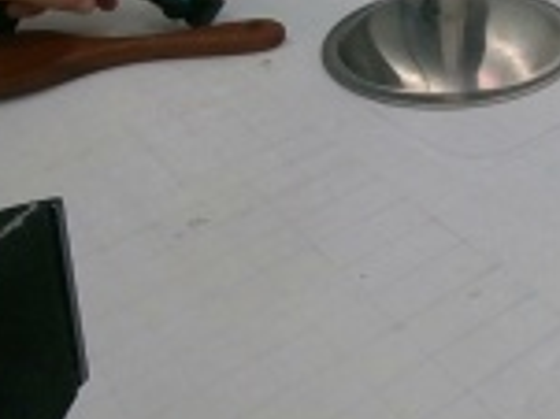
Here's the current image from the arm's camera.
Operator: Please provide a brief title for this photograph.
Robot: Items on a White Work Surface
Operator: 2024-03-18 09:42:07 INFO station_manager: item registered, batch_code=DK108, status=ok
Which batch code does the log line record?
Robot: DK108
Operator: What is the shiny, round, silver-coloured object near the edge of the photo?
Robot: It appears to be a metal bowl.
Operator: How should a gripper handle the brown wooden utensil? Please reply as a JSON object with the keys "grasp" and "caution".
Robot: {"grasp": "Close the jaws across the narrow part of the handle.", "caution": "Avoid touching the hand close to it."}
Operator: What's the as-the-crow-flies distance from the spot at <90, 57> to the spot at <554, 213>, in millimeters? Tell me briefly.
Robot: About 291 mm, straight-line.
